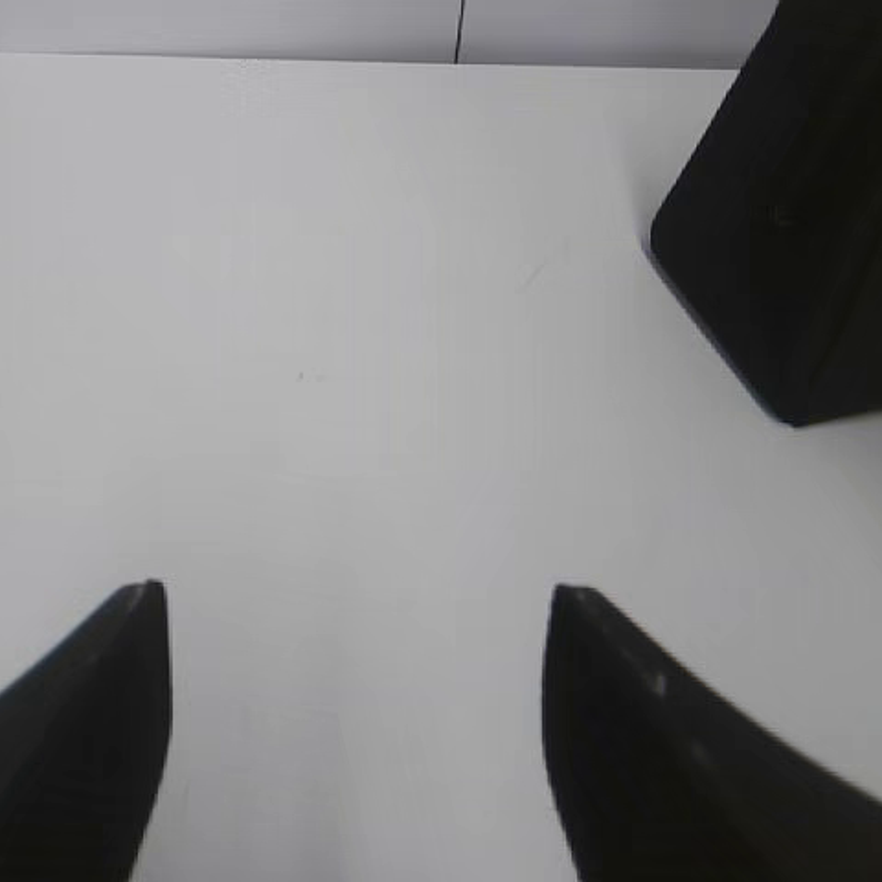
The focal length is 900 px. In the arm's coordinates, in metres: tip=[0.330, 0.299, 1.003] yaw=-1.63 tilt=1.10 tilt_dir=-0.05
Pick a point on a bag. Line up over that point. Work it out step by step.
Bag: pixel (816, 219)
Where the gripper would land: below the image
Offset right in the image ~ 0.215 m
Offset up in the image ~ 0.293 m
Image right, in the arm's axes = (cos(yaw), sin(yaw)) = (cos(-1.63), sin(-1.63)) = (-0.059, -0.998)
Image up, in the arm's axes = (-sin(yaw), cos(yaw)) = (0.998, -0.059)
Move = offset right * image right + offset up * image up = 0.215 * (-0.059, -0.998) + 0.293 * (0.998, -0.059) = (0.280, -0.232) m
New position = tip + move = (0.330, 0.299) + (0.280, -0.232) = (0.610, 0.067) m
Length of the move = sqrt(0.280**2 + (-0.232)**2) = 0.364 m
Lined up to begin with (within 0.02 m)? 0.364 >= 0.02, so no
